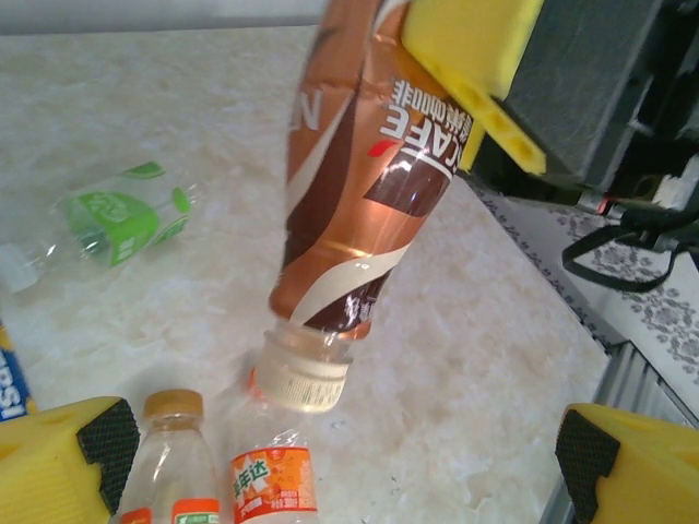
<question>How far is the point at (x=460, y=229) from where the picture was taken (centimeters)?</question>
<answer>From the lens, the point at (x=460, y=229) is about 61.7 cm away.</answer>
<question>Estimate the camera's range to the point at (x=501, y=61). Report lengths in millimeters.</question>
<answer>The distance from the camera to the point at (x=501, y=61) is 115 mm.</answer>
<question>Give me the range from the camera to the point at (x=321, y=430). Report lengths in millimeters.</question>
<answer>The point at (x=321, y=430) appears at a camera distance of 373 mm.</answer>
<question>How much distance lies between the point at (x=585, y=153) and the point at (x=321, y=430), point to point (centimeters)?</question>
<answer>Measured point to point, the point at (x=585, y=153) and the point at (x=321, y=430) are 31.9 cm apart.</answer>
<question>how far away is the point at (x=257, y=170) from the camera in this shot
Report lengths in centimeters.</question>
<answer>Along the camera's viewing axis, the point at (x=257, y=170) is 48.4 cm out.</answer>
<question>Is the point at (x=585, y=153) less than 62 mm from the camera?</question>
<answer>no</answer>
